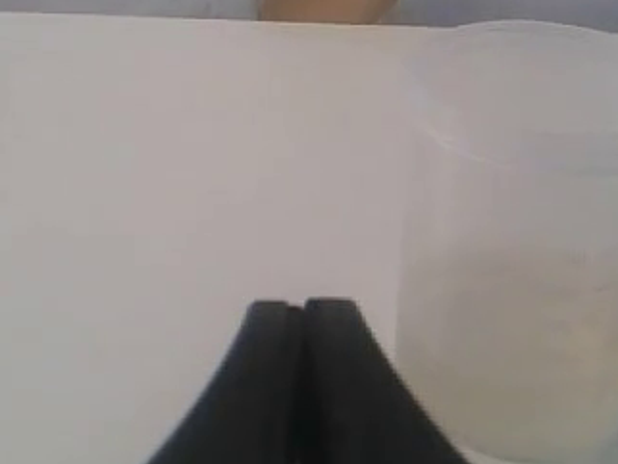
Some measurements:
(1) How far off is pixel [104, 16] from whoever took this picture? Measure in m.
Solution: 0.736 meters
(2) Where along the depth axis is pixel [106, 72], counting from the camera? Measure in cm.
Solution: 64.7 centimeters
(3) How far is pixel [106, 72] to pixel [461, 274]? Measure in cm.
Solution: 38.4 centimeters
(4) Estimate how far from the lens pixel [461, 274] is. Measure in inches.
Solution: 13.3 inches
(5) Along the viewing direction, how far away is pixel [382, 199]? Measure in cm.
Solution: 52.2 centimeters
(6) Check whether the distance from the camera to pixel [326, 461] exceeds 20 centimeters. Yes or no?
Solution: no
